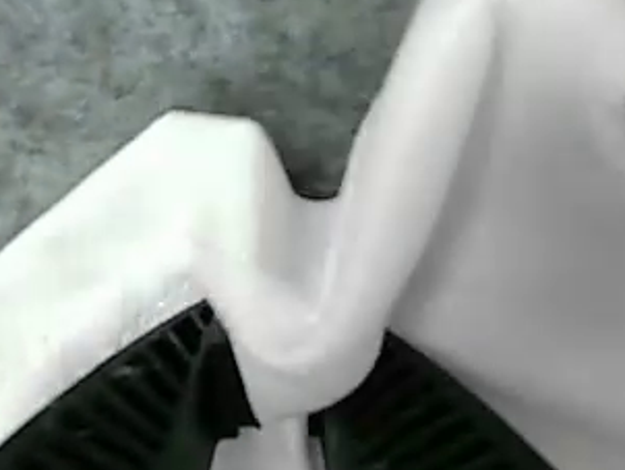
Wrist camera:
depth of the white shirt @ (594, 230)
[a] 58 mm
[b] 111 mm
b
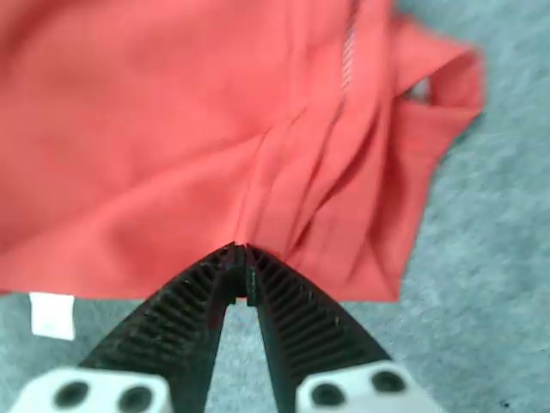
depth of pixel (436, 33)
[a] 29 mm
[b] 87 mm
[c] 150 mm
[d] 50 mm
c
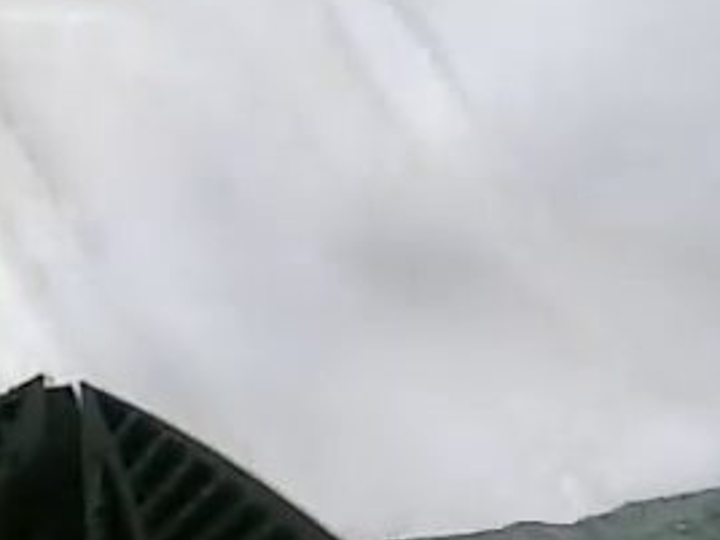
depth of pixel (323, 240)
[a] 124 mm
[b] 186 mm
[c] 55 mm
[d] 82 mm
b
